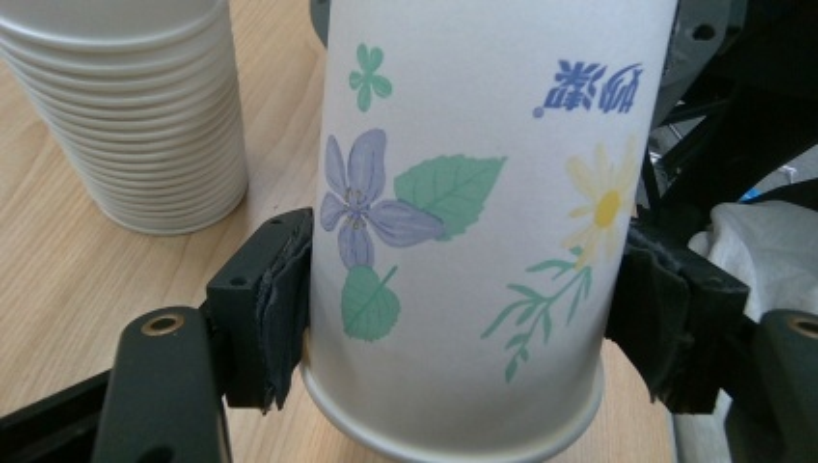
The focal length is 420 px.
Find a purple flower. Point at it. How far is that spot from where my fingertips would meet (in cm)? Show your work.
Where the fingertips would meet: at (444, 259), depth ~ 11.4 cm
Purple flower: at (404, 226), depth ~ 6.6 cm
Forward = object depth - fingertip depth = 6.6 - 11.4 = -4.8 cm
Right of the fingertips ~ -1.0 cm
Down from the fingertips ~ -0.8 cm
Distance = sqrt(forward**2 + right**2 + down**2) = sqrt((-4.8)**2 + (-1.0)**2 + (-0.8)**2) = 5.0 cm
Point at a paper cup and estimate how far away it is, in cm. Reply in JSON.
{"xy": [489, 95], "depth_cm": 5.8}
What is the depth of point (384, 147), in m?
0.06
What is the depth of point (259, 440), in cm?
16.4
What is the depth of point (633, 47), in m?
0.06
